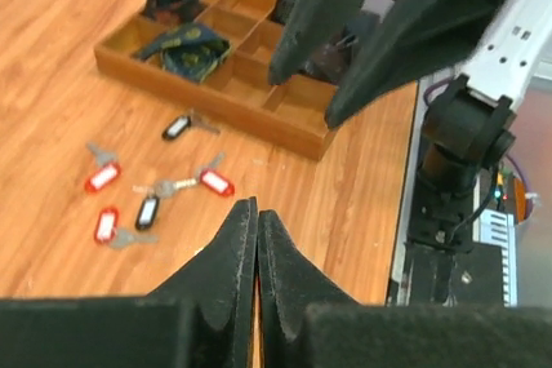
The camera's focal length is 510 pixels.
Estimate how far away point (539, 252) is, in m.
0.563
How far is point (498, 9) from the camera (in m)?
0.189
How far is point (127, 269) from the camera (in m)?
0.528
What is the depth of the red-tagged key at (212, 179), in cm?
64.8
